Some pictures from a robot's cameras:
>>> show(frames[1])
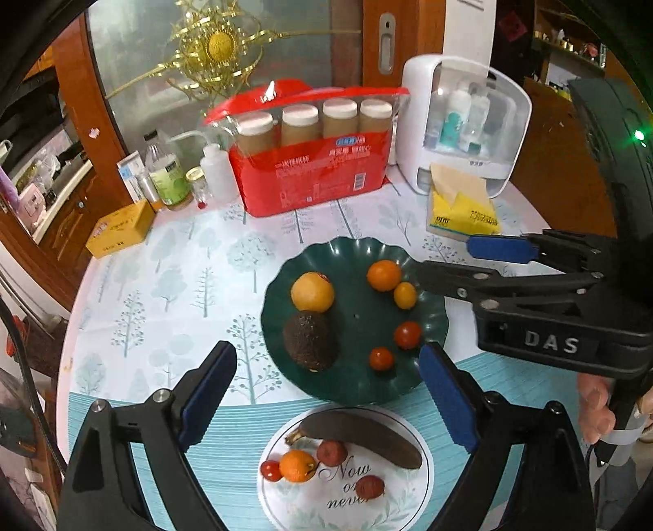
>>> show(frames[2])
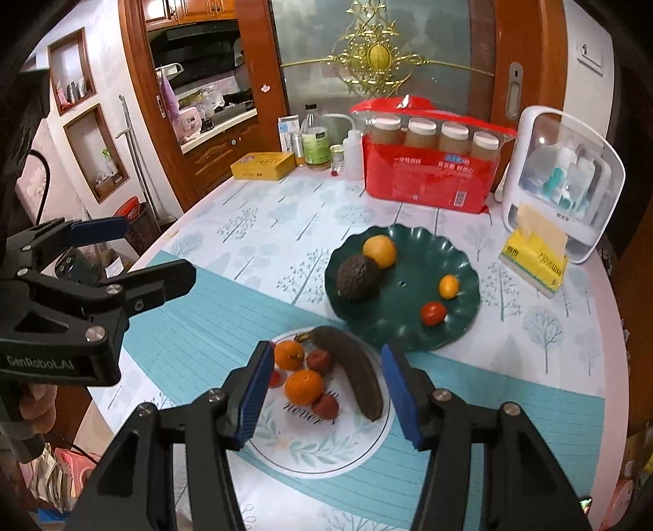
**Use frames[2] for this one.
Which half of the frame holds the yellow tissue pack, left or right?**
right

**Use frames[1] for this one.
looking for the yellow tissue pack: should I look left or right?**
right

